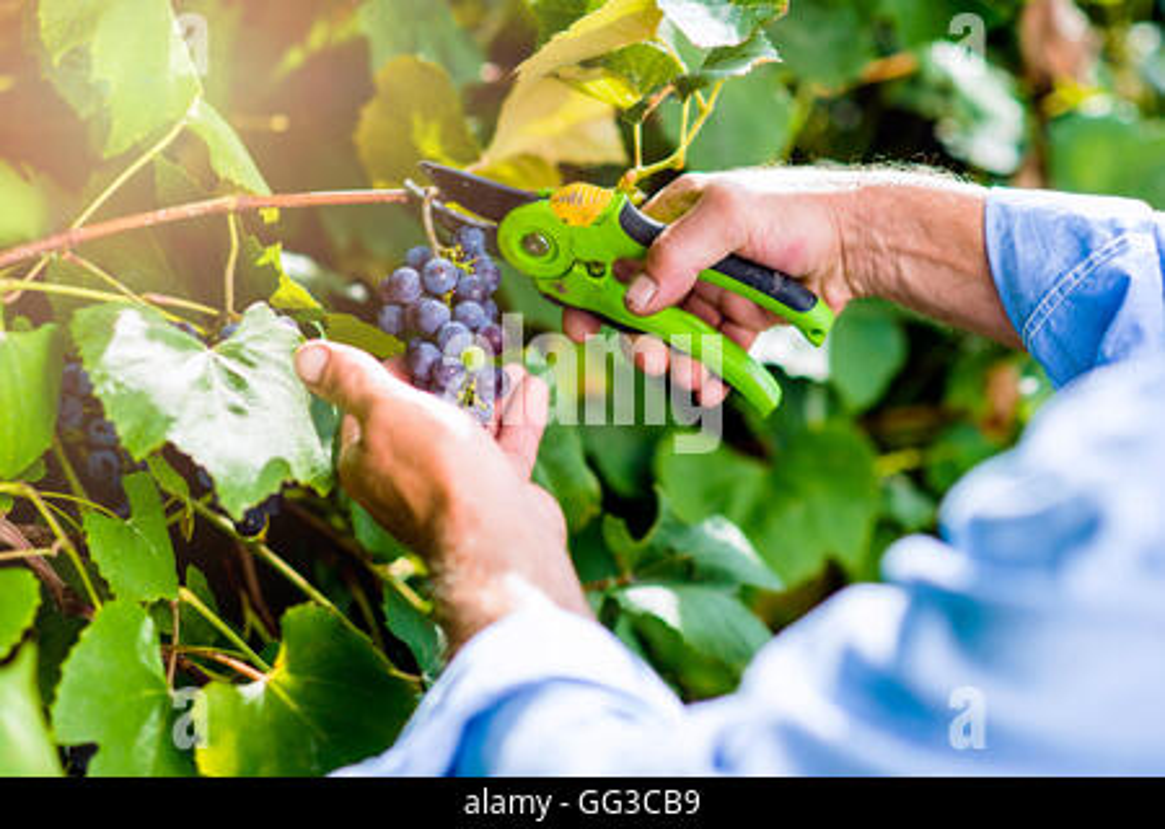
viewer distance to the pruning shears at (588, 257):
83.6cm
depth to the cluster of blue grapes at (449, 322):
78.5cm
depth difference (the spot at pixel (788, 299) farther than the large green leaf at (208, 397)):
13.7cm
the spot at pixel (614, 86) z distance from camera:
86.5cm
depth at the spot at pixel (1031, 304):
89.0cm
